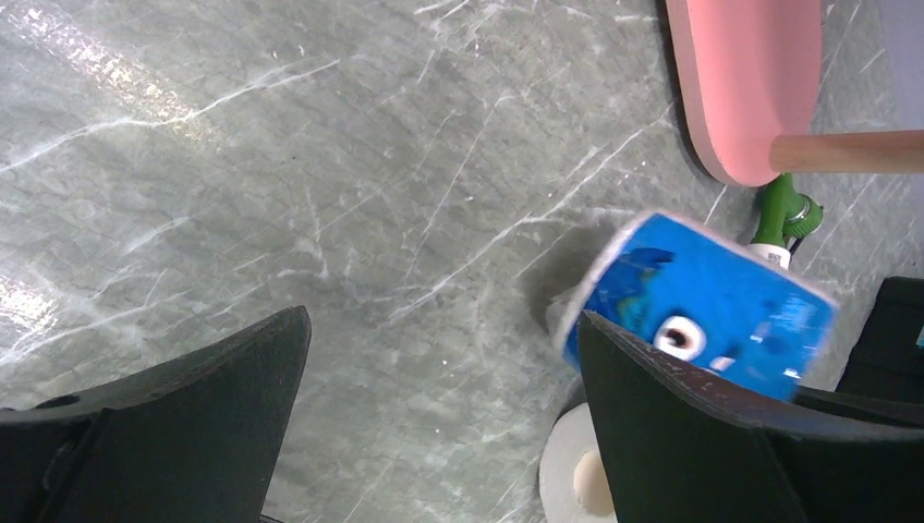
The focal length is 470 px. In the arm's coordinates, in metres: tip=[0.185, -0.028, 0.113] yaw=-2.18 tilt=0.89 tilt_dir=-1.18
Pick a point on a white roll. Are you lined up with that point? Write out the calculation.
White roll: at (575, 496)
Where the gripper would land, going straight down: (329, 267)
Offset right in the image ≈ 0.147 m
Offset up in the image ≈ -0.163 m
Image right, in the arm's axes = (cos(yaw), sin(yaw)) = (cos(-2.18), sin(-2.18)) = (-0.572, -0.820)
Image up, in the arm's axes = (-sin(yaw), cos(yaw)) = (0.820, -0.572)
Move = offset right · image right + offset up · image up = 0.147 · (-0.572, -0.820) + (-0.163) · (0.820, -0.572) = (-0.218, -0.027) m
Goal = tip + move = (0.185, -0.028) + (-0.218, -0.027) = (-0.033, -0.055) m
Distance to move = √((-0.218)² + (-0.027)²) = 0.220 m
Lined up (within 0.02 m)? 0.220 ≥ 0.02, so no
